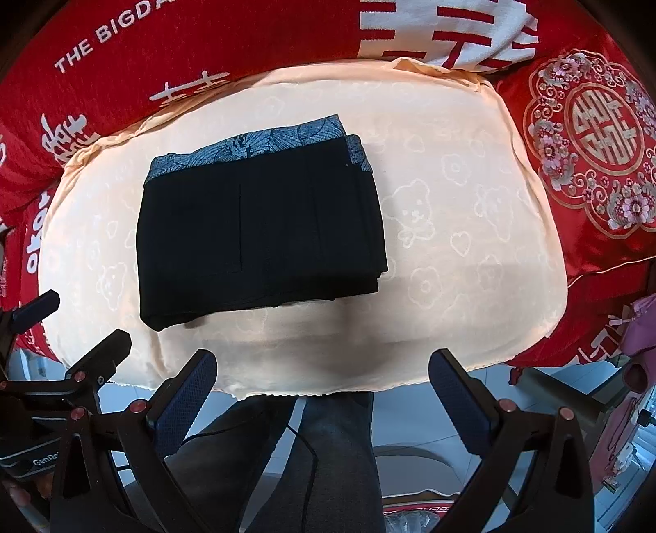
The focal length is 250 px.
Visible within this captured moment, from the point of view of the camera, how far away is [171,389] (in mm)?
78

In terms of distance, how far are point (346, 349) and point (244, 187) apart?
227 millimetres

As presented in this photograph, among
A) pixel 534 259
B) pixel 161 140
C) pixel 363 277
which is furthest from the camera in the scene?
pixel 161 140

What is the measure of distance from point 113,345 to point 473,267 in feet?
1.23

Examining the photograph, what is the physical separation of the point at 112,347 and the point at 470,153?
45.6 centimetres

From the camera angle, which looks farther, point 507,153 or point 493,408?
point 507,153

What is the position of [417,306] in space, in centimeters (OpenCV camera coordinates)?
(11.9, 3.4, 29.9)

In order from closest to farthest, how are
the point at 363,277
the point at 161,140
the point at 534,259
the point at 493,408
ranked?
the point at 493,408, the point at 363,277, the point at 534,259, the point at 161,140

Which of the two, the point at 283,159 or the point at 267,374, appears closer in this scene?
the point at 283,159

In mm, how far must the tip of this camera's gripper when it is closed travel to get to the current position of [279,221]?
149

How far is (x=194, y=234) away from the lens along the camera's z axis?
24.1 cm

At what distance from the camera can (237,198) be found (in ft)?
0.79

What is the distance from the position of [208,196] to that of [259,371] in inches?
9.19

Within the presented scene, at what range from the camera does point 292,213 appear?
0.24 metres

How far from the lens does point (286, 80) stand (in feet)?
1.04

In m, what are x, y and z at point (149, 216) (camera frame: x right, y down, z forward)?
(-0.208, -0.075, 0.243)

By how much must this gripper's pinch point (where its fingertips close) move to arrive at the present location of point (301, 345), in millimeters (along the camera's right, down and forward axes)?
(-28, 48, 185)

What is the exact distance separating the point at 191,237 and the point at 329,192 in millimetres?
152

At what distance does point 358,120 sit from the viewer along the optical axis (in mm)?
315

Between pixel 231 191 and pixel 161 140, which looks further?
pixel 161 140

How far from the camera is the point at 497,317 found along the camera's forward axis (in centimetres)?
29.3

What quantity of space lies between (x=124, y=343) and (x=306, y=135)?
9.82 inches

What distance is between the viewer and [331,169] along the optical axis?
0.769 feet

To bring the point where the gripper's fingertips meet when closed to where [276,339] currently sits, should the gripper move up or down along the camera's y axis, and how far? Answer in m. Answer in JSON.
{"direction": "down", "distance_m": 0.041}

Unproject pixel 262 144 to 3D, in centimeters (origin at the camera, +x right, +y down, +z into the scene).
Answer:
(-6.8, -15.2, 24.9)

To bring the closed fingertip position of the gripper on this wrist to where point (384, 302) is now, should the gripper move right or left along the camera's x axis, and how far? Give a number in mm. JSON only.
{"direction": "right", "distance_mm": 74}

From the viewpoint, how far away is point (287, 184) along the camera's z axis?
0.784ft
